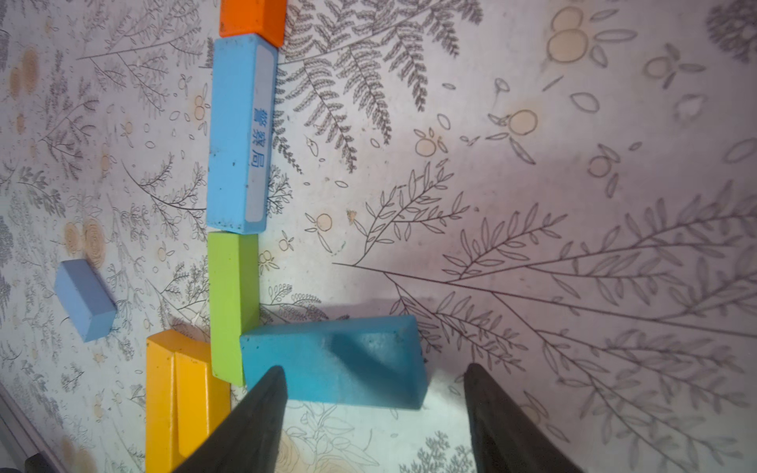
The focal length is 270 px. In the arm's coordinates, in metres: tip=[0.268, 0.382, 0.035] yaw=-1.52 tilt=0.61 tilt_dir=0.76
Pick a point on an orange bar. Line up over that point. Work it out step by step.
Orange bar: pixel (258, 17)
Going straight down, the gripper lands at: (384, 372)
Error right in the picture ~ -0.058 m
Error up in the picture ~ 0.139 m
Picture right, in the arm's axes = (cos(yaw), sin(yaw)) = (cos(-1.52), sin(-1.52)) = (0.051, -0.999)
Picture up, in the arm's axes = (-sin(yaw), cos(yaw)) = (0.999, 0.051)
Move = error right * picture right + error up * picture up = -0.058 * (0.051, -0.999) + 0.139 * (0.999, 0.051) = (0.136, 0.065) m
Goal = tip + move = (0.268, 0.382) + (0.136, 0.065) = (0.404, 0.447) m
Length of the move = sqrt(0.136**2 + 0.065**2) = 0.151 m
Lined up before moving (within 0.02 m)? 0.151 >= 0.02, so no
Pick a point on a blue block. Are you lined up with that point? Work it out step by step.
Blue block: pixel (348, 362)
Going straight down, the gripper lands at: (384, 372)
Error right in the picture ~ -0.015 m
Error up in the picture ~ 0.001 m
Picture right, in the arm's axes = (cos(yaw), sin(yaw)) = (cos(-1.52), sin(-1.52)) = (0.051, -0.999)
Picture up, in the arm's axes = (-sin(yaw), cos(yaw)) = (0.999, 0.051)
Move = error right * picture right + error up * picture up = -0.015 * (0.051, -0.999) + 0.001 * (0.999, 0.051) = (0.000, 0.015) m
Goal = tip + move = (0.268, 0.382) + (0.000, 0.015) = (0.268, 0.397) m
Length of the move = sqrt(0.000**2 + 0.015**2) = 0.015 m
Lined up (within 0.02 m)? 0.015 < 0.02, so yes
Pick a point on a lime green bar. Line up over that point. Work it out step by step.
Lime green bar: pixel (232, 250)
Going straight down, the gripper lands at: (384, 372)
Error right in the picture ~ -0.082 m
Error up in the picture ~ 0.040 m
Picture right, in the arm's axes = (cos(yaw), sin(yaw)) = (cos(-1.52), sin(-1.52)) = (0.051, -0.999)
Picture up, in the arm's axes = (-sin(yaw), cos(yaw)) = (0.999, 0.051)
Move = error right * picture right + error up * picture up = -0.082 * (0.051, -0.999) + 0.040 * (0.999, 0.051) = (0.036, 0.084) m
Goal = tip + move = (0.268, 0.382) + (0.036, 0.084) = (0.304, 0.466) m
Length of the move = sqrt(0.036**2 + 0.084**2) = 0.091 m
Lined up before moving (within 0.02 m)? 0.091 >= 0.02, so no
